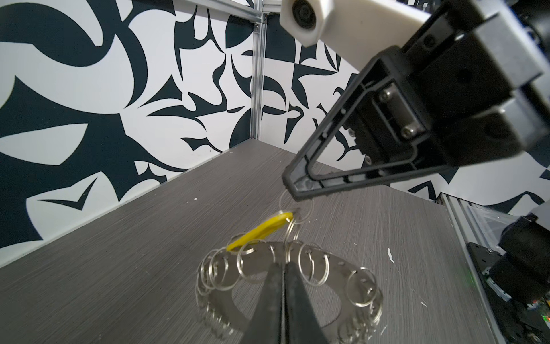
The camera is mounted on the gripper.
- How far into the scene is the point at (432, 262), counting from the camera? Reply in plain English.
- 40.3 centimeters from the camera.
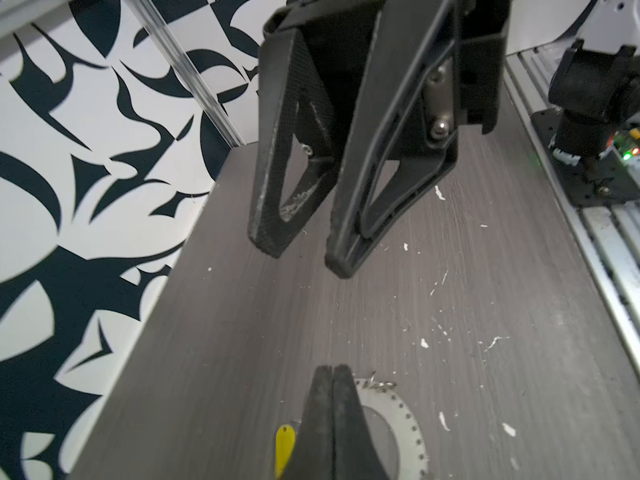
- How far into the scene is the point at (341, 261), counting from the camera? Reply in plain English.
- 7.9 centimeters from the camera.
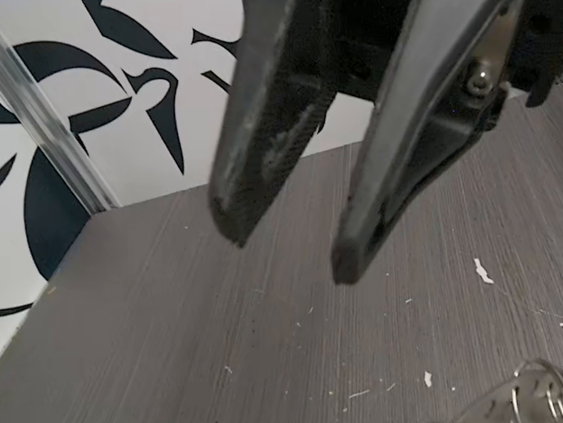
- How far into the scene is the point at (143, 204), counting from the camera? Reply in plain English.
- 83.8 centimeters from the camera.
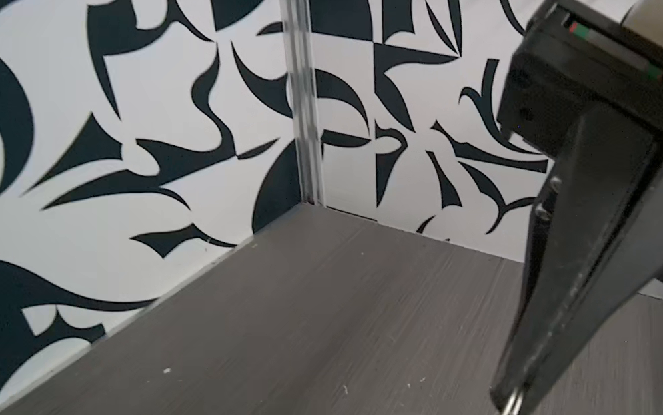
- How far into the scene is the point at (229, 339), counting from the camera? Reply in plain English.
- 63.1 centimeters from the camera.
